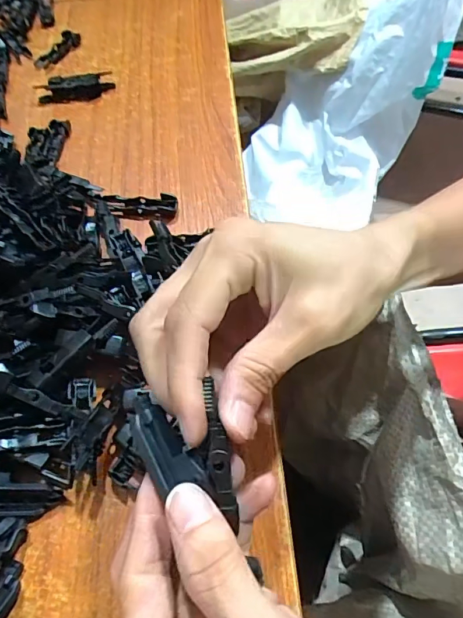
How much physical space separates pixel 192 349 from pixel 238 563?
66 millimetres

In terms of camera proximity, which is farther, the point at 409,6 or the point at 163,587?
the point at 409,6

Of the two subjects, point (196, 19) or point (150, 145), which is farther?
point (196, 19)

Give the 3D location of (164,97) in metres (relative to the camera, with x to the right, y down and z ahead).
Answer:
(-0.058, -0.181, 0.386)

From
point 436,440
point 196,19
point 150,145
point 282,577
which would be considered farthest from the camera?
point 196,19

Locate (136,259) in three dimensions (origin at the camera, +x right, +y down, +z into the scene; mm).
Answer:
(-57, -30, 268)

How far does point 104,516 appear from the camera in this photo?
8.99 inches

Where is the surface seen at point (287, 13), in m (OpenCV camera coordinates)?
(0.136, -0.723, 1.102)

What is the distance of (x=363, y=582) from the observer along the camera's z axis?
366mm

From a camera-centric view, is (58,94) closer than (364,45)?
Yes

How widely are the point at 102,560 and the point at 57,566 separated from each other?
0.072 ft

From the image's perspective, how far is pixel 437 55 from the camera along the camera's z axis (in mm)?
841

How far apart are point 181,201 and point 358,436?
0.871 feet

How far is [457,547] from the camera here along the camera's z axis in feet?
0.81

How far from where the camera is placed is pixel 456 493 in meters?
0.25

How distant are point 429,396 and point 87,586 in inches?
8.49

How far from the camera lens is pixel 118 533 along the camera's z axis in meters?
0.22

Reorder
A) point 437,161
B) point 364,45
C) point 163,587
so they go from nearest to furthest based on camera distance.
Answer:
point 163,587
point 364,45
point 437,161

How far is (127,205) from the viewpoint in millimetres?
325

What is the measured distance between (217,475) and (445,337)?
0.41 m

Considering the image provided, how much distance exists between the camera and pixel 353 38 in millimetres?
969

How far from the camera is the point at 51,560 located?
0.720 feet
